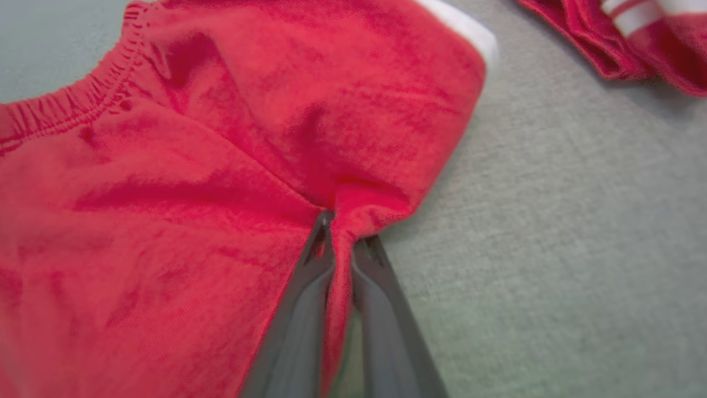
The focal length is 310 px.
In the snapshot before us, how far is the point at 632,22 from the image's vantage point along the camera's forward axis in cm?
11.0

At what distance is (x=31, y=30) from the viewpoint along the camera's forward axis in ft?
0.65

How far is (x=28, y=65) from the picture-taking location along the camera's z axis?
0.549ft

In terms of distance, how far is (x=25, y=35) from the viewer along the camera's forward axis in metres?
0.20

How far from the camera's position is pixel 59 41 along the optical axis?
17.9cm

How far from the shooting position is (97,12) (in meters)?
0.19
